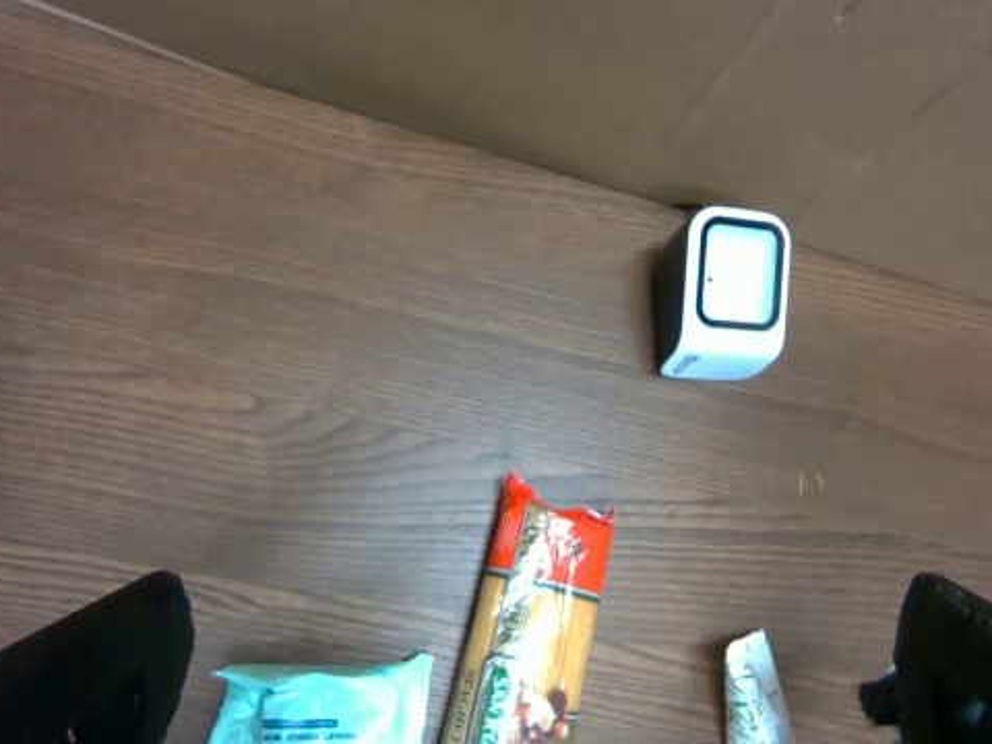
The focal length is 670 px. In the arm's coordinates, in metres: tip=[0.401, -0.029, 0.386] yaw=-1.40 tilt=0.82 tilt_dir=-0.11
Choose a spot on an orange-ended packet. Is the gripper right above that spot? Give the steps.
Orange-ended packet: pixel (515, 703)
Going straight down, the gripper lands at: (371, 599)
Gap right in the picture ≈ 0.094 m
Gap up in the picture ≈ -0.064 m
Picture right, in the arm's axes = (cos(yaw), sin(yaw)) = (cos(-1.40), sin(-1.40)) = (0.170, -0.985)
Picture up, in the arm's axes = (-sin(yaw), cos(yaw)) = (0.985, 0.170)
Move = gap right * picture right + gap up * picture up = 0.094 * (0.170, -0.985) + (-0.064) * (0.985, 0.170) = (-0.047, -0.103) m
Target = tip + move = (0.401, -0.029) + (-0.047, -0.103) = (0.354, -0.132) m
Distance to move = sqrt((-0.047)^2 + (-0.103)^2) = 0.113 m
Lined up (within 0.02 m)? 0.113 >= 0.02, so no
